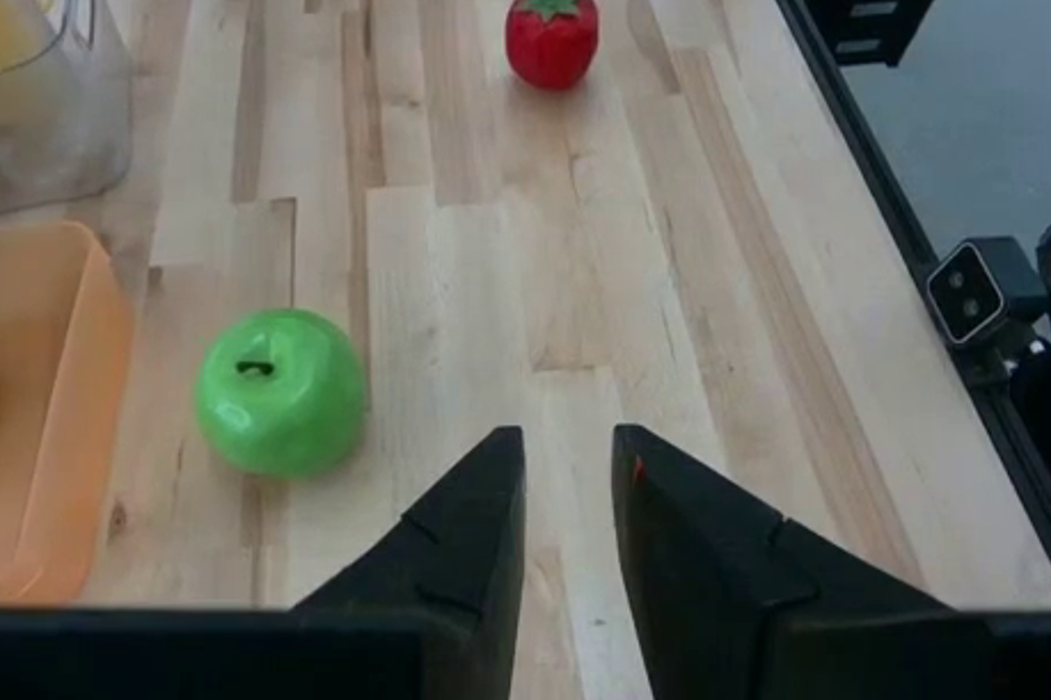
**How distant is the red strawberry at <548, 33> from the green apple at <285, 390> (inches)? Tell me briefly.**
About 11.4 inches apart.

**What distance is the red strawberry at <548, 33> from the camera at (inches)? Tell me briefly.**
It's roughly 18.6 inches from the lens.

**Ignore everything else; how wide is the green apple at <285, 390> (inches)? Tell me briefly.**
My estimate is 3.0 inches.

